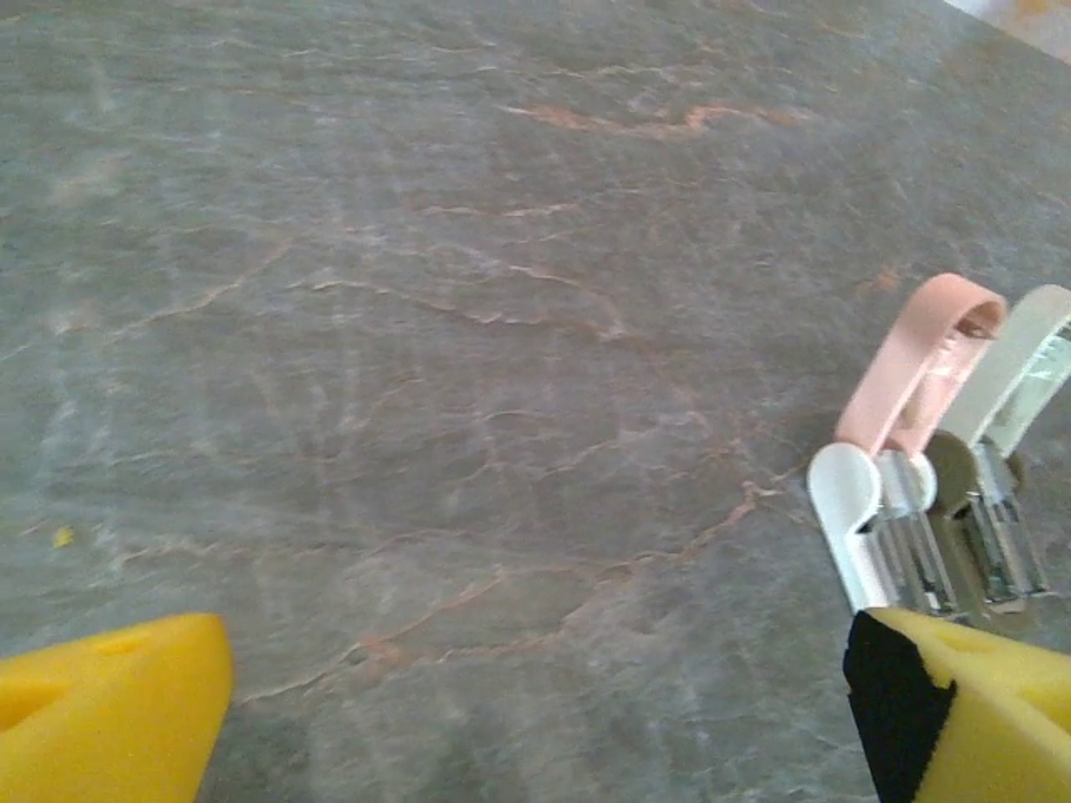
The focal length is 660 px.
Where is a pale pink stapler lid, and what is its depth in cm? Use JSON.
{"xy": [946, 327], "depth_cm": 17.7}
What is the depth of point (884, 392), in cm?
19.3
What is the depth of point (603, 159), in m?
0.259
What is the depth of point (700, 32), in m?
0.341
